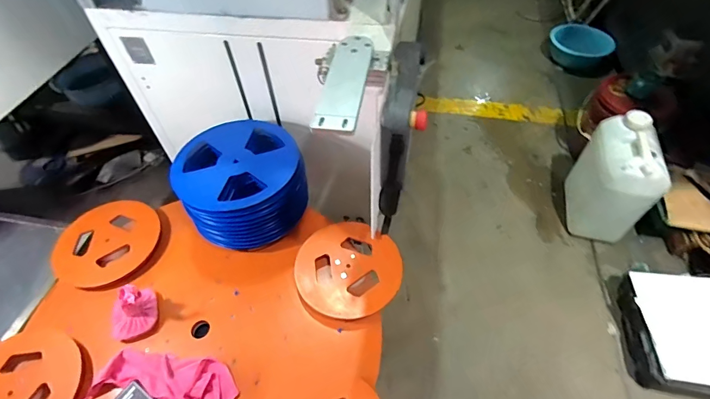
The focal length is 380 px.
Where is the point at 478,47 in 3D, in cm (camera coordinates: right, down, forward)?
(74.7, -91.7, 229.9)

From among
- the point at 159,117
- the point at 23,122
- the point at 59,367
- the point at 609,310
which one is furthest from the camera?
the point at 23,122

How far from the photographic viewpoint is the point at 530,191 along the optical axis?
1.690 metres

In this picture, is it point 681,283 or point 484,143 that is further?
point 484,143

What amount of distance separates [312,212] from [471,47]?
175.4 centimetres

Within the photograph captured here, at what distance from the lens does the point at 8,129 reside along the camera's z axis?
1.696 meters

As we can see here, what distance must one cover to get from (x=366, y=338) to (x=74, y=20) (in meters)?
1.240

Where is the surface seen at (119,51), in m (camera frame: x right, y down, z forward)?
(-0.621, -0.390, 1.007)

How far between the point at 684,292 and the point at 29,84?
2.081 m

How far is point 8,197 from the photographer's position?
5.836ft

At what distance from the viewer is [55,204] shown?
187.7cm

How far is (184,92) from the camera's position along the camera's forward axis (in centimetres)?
110.2

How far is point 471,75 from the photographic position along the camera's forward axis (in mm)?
2241

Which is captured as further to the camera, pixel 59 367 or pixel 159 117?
pixel 159 117

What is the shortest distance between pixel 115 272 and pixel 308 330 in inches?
20.94

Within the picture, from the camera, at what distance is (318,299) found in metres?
0.925

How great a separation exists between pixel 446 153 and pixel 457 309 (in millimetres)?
733

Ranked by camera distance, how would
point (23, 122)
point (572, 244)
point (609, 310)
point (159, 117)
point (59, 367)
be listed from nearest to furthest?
point (59, 367)
point (159, 117)
point (609, 310)
point (572, 244)
point (23, 122)

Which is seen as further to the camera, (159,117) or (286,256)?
(159,117)

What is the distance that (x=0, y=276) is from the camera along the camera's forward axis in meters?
1.055

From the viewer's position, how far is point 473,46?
7.560ft

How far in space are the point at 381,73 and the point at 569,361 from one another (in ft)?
3.943

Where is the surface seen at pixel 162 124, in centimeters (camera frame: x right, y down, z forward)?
(-60.7, -23.7, 120.0)
